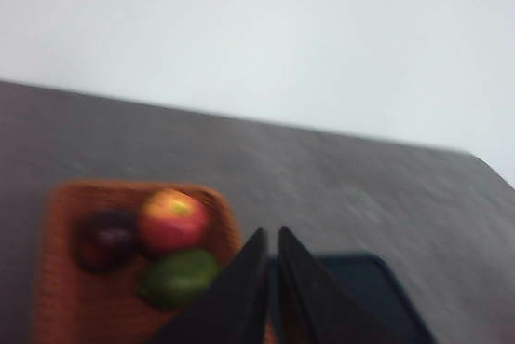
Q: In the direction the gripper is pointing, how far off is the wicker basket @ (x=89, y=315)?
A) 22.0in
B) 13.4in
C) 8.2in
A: C)
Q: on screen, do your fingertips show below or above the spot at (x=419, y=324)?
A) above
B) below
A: A)
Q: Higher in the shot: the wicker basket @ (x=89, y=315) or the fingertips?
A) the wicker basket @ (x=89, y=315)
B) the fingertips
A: B)
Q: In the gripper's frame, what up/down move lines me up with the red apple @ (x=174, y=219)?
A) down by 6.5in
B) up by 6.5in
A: A)
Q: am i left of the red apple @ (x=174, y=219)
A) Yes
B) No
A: B)
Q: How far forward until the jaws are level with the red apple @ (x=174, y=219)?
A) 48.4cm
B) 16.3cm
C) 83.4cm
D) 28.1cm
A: D)
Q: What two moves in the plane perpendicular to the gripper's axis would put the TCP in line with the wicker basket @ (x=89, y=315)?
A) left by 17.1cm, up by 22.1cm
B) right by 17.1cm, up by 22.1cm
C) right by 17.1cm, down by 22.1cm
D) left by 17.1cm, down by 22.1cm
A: D)
